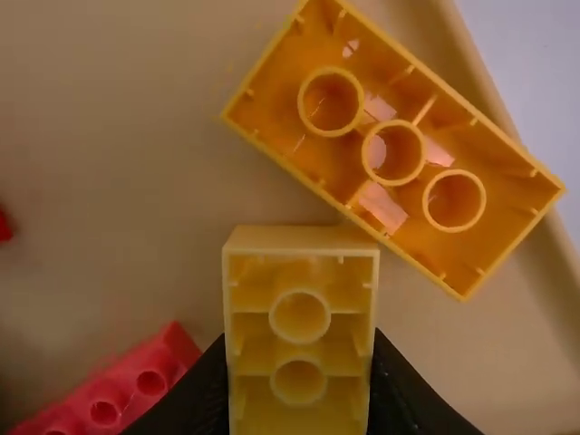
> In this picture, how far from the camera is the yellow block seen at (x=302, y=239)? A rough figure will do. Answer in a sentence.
The yellow block seen at (x=302, y=239) has a depth from the camera of 0.08 m.
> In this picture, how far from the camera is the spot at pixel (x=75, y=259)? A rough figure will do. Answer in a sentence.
The spot at pixel (x=75, y=259) has a depth from the camera of 0.10 m.
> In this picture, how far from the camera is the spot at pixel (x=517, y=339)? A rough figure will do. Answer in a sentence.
The spot at pixel (x=517, y=339) has a depth from the camera of 0.10 m.
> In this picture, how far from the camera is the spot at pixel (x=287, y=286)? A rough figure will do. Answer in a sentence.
The spot at pixel (x=287, y=286) has a depth from the camera of 0.07 m.
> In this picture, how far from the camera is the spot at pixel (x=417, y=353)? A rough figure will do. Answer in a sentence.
The spot at pixel (x=417, y=353) has a depth from the camera of 0.10 m.
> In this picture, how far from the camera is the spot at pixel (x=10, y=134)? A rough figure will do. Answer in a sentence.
The spot at pixel (x=10, y=134) has a depth from the camera of 0.09 m.
